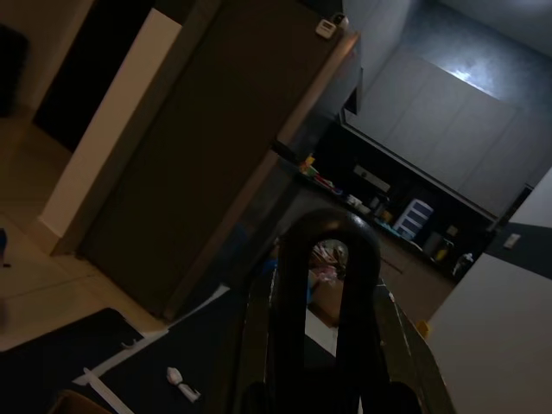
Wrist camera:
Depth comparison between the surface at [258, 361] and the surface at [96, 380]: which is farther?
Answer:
The surface at [96, 380]
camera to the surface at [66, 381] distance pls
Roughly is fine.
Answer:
Around 971 mm
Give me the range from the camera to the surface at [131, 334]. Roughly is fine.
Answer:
Around 1268 mm
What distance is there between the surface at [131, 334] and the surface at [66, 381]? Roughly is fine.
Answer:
Around 303 mm
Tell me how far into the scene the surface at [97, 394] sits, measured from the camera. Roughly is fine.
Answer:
Around 990 mm
